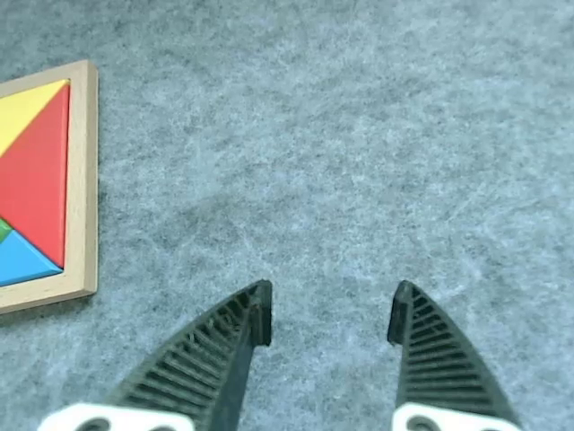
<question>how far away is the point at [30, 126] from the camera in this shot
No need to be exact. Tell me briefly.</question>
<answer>Looks like 8 inches.</answer>
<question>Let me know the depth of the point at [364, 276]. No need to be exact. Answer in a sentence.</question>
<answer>It's 6 inches away.</answer>
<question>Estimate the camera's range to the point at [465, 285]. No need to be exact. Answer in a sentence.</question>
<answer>It's about 6 inches away.</answer>
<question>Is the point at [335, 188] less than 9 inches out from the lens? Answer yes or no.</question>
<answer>yes</answer>
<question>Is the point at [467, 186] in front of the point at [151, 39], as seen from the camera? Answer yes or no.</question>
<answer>yes</answer>
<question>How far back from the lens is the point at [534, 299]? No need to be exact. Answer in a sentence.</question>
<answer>I'd say 5 inches.</answer>
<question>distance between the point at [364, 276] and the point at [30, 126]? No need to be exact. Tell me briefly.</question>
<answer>7 inches or so.</answer>
